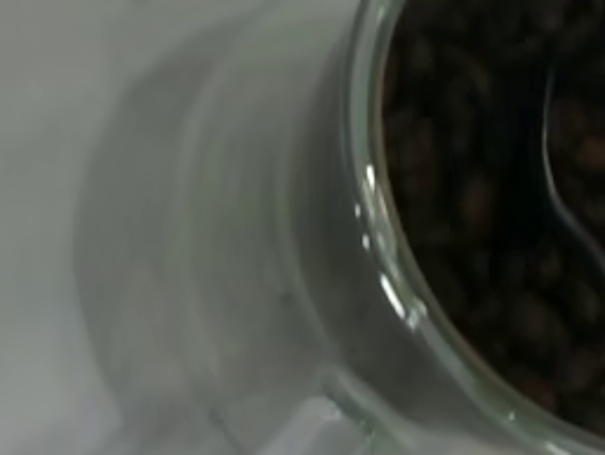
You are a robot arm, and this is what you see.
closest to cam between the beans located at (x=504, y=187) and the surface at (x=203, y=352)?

The beans located at (x=504, y=187).

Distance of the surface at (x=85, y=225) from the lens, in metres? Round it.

About 0.25 metres.

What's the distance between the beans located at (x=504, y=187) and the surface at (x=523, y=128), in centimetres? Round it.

It comes to 1 centimetre.

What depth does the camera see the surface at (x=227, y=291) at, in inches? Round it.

Somewhere near 10 inches.

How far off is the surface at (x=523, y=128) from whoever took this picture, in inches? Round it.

Maybe 8 inches.

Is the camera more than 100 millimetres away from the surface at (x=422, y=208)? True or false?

True.

